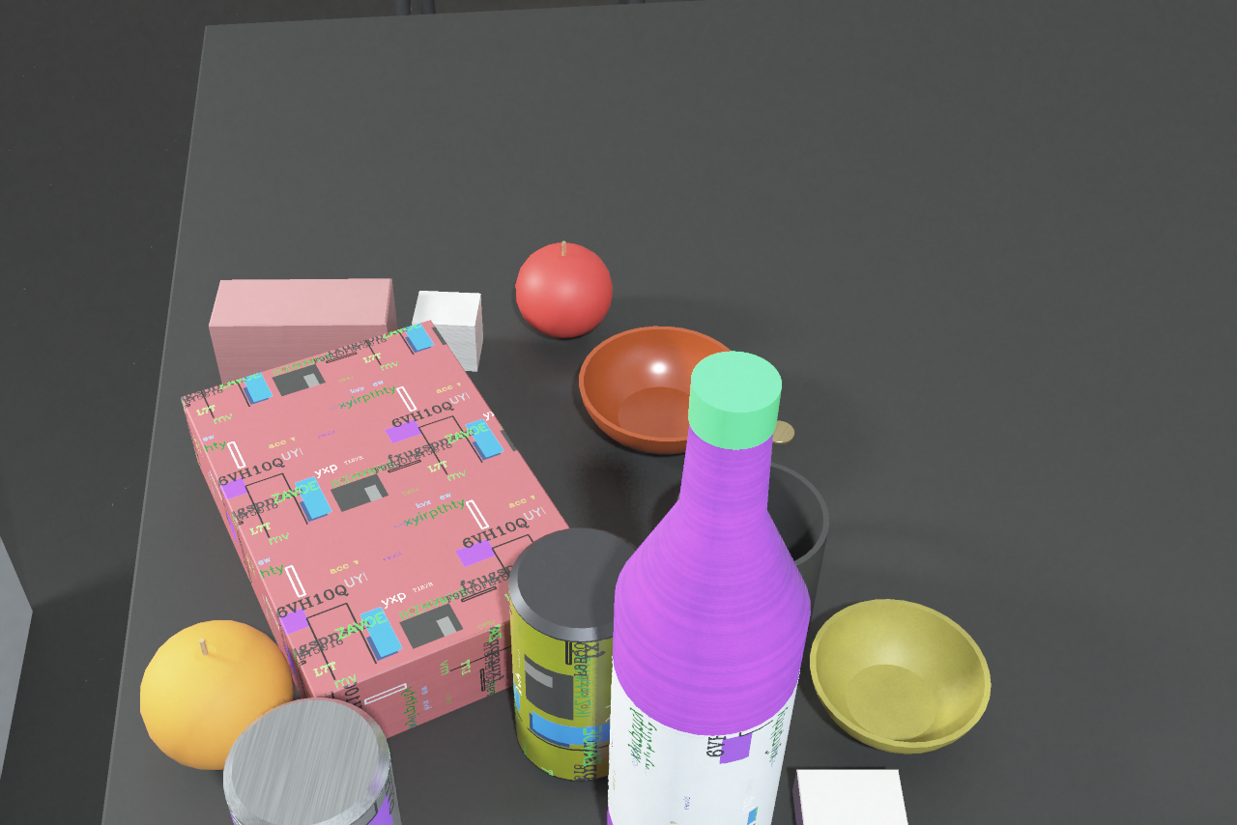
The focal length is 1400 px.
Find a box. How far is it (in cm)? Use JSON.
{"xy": [375, 521], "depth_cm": 74.1}
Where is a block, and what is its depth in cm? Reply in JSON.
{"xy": [454, 323], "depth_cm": 88.5}
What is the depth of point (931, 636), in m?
0.739
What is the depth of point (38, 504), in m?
1.863
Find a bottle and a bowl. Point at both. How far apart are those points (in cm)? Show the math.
Bottle: pixel (709, 624), depth ≈ 50.7 cm
Bowl: pixel (645, 385), depth ≈ 89.6 cm
Offset across the image ≈ 9.5 cm
Depth offset = 89.6 - 50.7 = 38.9 cm
Total distance = sqrt(offset across the image^2 + depth offset^2) = sqrt(9.5^2 + 38.9^2) = 40.0 cm
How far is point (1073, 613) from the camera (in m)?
0.777
